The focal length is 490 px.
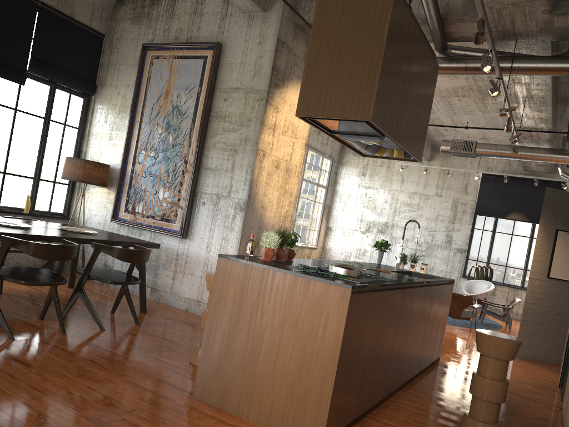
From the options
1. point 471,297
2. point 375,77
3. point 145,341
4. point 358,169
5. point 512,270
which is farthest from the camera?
point 358,169

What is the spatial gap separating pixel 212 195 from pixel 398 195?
11.3 meters

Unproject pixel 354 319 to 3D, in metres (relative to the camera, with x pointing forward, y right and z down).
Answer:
(3.82, 0.54, 0.70)

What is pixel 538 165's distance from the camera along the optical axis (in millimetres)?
14476

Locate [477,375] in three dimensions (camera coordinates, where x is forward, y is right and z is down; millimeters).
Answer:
(4518, 1772, 1340)

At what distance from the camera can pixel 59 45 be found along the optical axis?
830 cm

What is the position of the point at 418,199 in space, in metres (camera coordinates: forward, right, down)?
(17.25, 4.70, -1.05)

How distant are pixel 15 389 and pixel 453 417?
401 centimetres

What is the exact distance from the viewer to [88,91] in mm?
8905

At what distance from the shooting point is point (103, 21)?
29.3 ft

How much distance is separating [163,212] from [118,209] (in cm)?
103

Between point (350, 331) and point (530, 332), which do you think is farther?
point (530, 332)

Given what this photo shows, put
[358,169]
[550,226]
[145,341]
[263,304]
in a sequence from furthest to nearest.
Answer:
[358,169], [550,226], [145,341], [263,304]

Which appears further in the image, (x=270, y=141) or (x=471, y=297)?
(x=471, y=297)

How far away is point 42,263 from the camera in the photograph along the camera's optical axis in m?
8.69

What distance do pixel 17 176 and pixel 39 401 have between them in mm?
5627

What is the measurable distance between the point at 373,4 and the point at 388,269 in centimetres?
376

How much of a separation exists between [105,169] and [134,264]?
8.50 feet

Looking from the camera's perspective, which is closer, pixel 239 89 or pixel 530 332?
pixel 239 89

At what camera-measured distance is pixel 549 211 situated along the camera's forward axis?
8865mm

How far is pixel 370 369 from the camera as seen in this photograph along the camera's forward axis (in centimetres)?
440

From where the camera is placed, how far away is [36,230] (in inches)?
231

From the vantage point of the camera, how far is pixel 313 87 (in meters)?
4.00
